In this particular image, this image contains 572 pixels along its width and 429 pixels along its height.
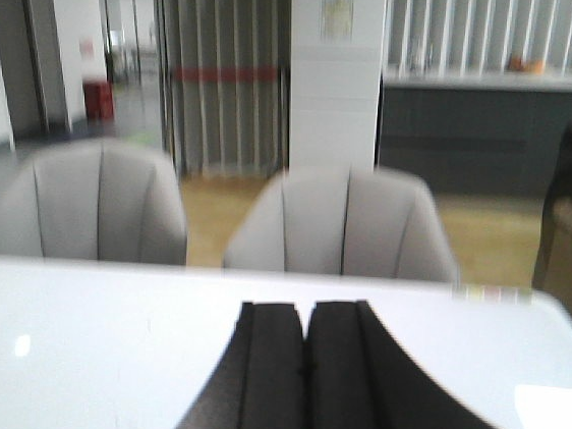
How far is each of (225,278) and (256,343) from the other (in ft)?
2.847

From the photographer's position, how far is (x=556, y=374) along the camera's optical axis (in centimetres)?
70.6

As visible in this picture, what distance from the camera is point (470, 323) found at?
0.822 meters

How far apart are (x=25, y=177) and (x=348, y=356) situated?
4.217 ft

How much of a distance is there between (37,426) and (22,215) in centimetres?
71.4

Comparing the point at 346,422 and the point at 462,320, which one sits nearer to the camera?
the point at 346,422

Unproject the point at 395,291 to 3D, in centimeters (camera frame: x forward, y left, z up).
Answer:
(90.9, -19.8, -14.0)

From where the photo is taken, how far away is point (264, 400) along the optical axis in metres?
0.079

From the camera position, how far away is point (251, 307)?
4.27 inches

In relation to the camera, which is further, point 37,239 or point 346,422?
point 37,239

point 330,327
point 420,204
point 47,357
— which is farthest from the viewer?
point 420,204

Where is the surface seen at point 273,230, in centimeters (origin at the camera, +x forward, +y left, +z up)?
(106.6, 2.7, -3.5)

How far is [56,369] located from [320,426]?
0.729m

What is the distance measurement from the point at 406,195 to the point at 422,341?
36.4cm

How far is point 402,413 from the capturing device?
0.073m

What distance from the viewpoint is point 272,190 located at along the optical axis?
1.091 meters

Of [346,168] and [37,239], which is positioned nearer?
[346,168]

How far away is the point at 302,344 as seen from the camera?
9.6 cm

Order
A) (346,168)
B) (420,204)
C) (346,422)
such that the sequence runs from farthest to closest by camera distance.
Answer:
(346,168) > (420,204) > (346,422)

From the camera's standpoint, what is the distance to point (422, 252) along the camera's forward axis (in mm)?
996

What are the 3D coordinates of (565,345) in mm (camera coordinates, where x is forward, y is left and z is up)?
(768, -427, -200)

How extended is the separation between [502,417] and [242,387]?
2.138ft

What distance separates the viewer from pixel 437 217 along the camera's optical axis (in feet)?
3.406
